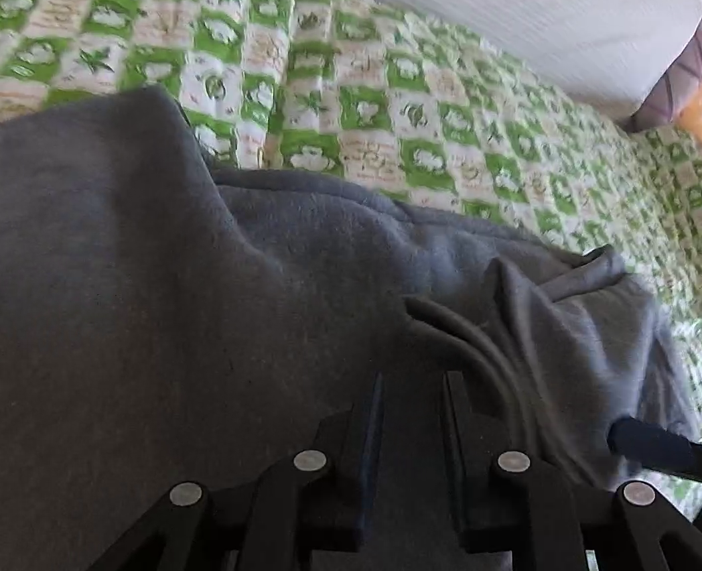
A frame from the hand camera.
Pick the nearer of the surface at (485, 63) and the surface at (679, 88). The surface at (485, 63).
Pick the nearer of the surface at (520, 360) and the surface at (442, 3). The surface at (520, 360).
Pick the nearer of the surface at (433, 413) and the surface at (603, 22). The surface at (433, 413).
